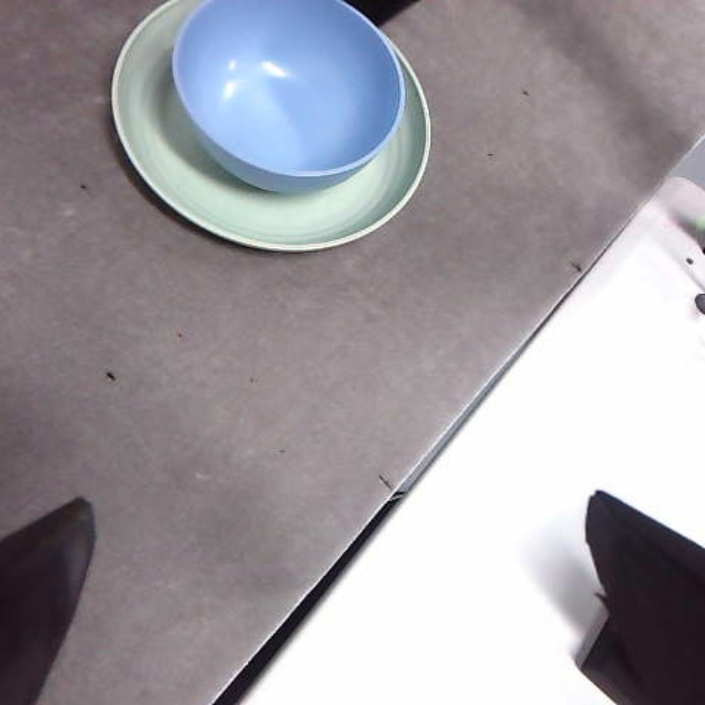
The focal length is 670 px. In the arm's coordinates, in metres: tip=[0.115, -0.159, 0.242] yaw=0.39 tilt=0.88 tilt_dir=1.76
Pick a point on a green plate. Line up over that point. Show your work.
Green plate: pixel (251, 216)
Going straight down, the gripper lands at: (241, 638)
Offset right in the image ≈ -0.011 m
Offset up in the image ≈ 0.237 m
Image right, in the arm's axes = (cos(yaw), sin(yaw)) = (cos(0.39), sin(0.39)) = (0.925, 0.380)
Image up, in the arm's axes = (-sin(yaw), cos(yaw)) = (-0.380, 0.925)
Move = offset right × image right + offset up × image up = -0.011 × (0.925, 0.380) + 0.237 × (-0.380, 0.925) = (-0.100, 0.215) m
Goal = tip + move = (0.115, -0.159) + (-0.100, 0.215) = (0.015, 0.056) m
Distance to move = √((-0.100)² + 0.215²) = 0.237 m
Lined up before the move (within 0.02 m)? 0.237 ≥ 0.02, so no
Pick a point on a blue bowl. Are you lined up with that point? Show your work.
Blue bowl: pixel (291, 84)
Going straight down, the gripper lands at: (241, 638)
Offset right in the image ≈ 0.009 m
Offset up in the image ≈ 0.348 m
Image right, in the arm's axes = (cos(yaw), sin(yaw)) = (cos(0.39), sin(0.39)) = (0.925, 0.380)
Image up, in the arm's axes = (-sin(yaw), cos(yaw)) = (-0.380, 0.925)
Move = offset right × image right + offset up × image up = 0.009 × (0.925, 0.380) + 0.348 × (-0.380, 0.925) = (-0.124, 0.325) m
Goal = tip + move = (0.115, -0.159) + (-0.124, 0.325) = (-0.009, 0.166) m
Distance to move = √((-0.124)² + 0.325²) = 0.348 m
Lined up (within 0.02 m)? 0.348 ≥ 0.02, so no
